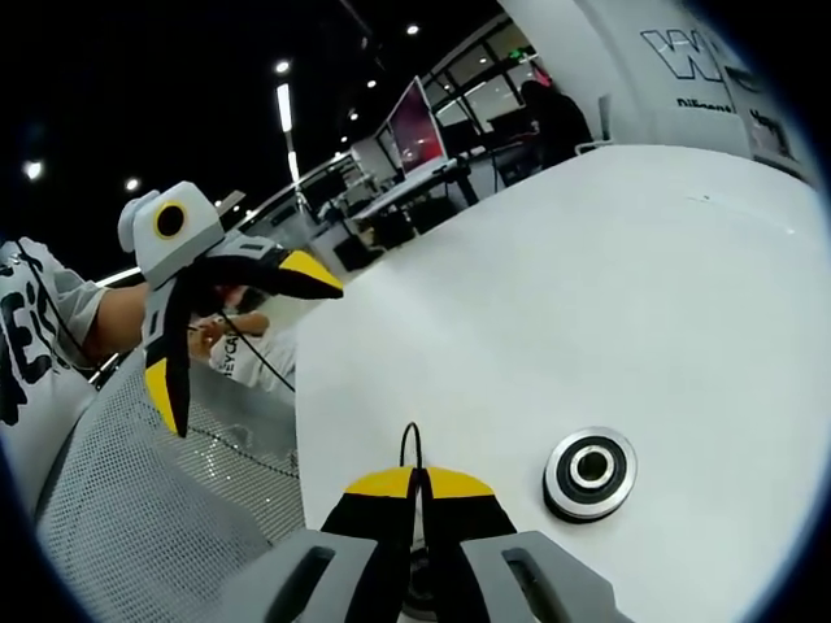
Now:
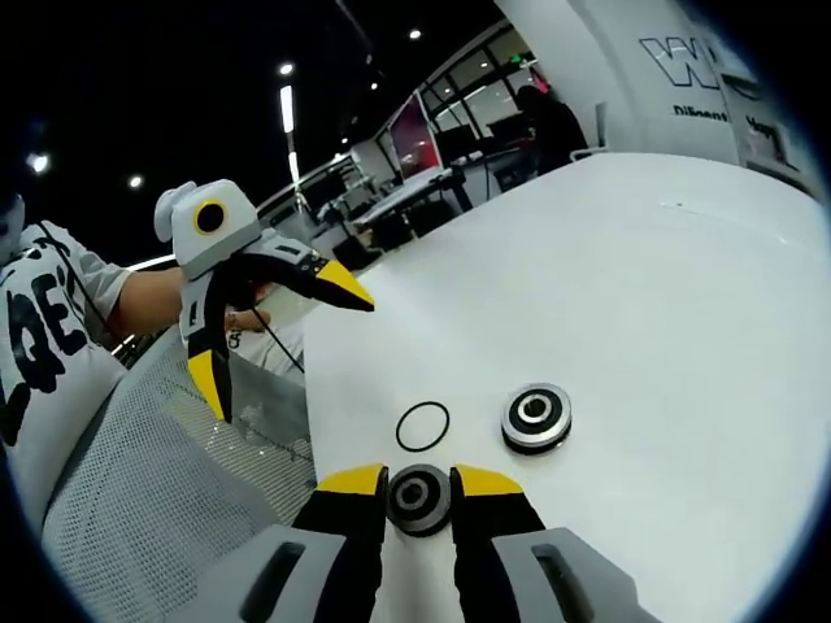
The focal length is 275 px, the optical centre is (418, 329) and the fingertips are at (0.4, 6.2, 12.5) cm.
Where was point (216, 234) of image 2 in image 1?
[176, 238]
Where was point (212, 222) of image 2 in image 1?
[172, 225]
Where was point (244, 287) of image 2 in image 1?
[209, 297]
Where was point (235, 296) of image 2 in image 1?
[202, 303]
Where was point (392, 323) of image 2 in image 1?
[392, 324]
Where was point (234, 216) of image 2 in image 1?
[194, 217]
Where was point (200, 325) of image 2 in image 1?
[159, 333]
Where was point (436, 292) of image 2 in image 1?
[438, 289]
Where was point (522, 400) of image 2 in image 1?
[577, 452]
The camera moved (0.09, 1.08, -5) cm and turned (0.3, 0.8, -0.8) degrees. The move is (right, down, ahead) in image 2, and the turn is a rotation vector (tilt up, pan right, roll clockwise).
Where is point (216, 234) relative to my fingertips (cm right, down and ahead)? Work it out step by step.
In image 1: (176, 238)
Lens distortion: too large to triangulate
Depth ≈ 15.8 cm
Right of the camera ≈ -15.4 cm
Down from the camera ≈ -7.2 cm
From the fingertips = (right, down, depth) - fingertips = (-15.4, -7.2, 15.8) - (0.4, 6.2, 12.5) = (-15.8, -13.4, 3.3) cm
Between the fingers? no
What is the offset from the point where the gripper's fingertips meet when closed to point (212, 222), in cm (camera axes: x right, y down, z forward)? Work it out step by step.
In image 1: (172, 225)
Lens distortion: too large to triangulate
Depth ≈ 15.1 cm
Right of the camera ≈ -15.4 cm
Down from the camera ≈ -8.0 cm
From the fingertips = (right, down, depth) - fingertips = (-15.4, -8.0, 15.1) - (0.4, 6.2, 12.5) = (-15.8, -14.2, 2.6) cm
Between the fingers? no
